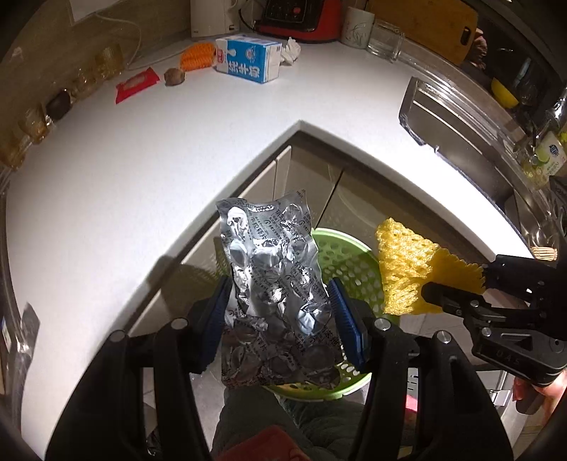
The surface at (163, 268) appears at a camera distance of 16 centimetres.
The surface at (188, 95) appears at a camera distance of 26 centimetres.
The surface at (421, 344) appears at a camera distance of 6 centimetres.
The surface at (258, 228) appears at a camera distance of 12 centimetres.
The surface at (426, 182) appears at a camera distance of 21 centimetres.
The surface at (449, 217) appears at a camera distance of 21 centimetres.
